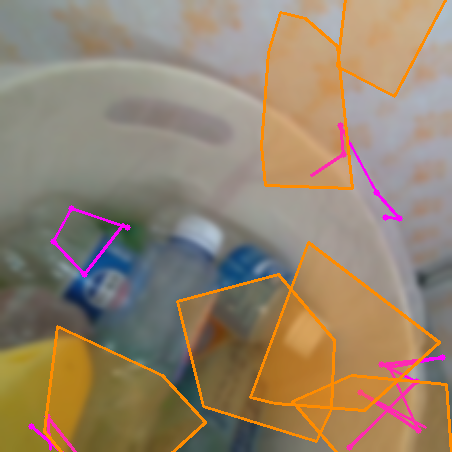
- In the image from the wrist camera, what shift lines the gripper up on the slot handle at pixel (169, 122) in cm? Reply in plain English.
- It needs 8 cm to the left and 0 cm up.
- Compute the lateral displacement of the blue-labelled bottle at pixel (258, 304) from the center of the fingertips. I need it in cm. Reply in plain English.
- It's 2 cm to the left.
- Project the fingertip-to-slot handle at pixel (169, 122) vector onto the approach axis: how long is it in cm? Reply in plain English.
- Estimated 21 cm.
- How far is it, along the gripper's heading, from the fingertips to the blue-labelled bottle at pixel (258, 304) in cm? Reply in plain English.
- About 15 cm.
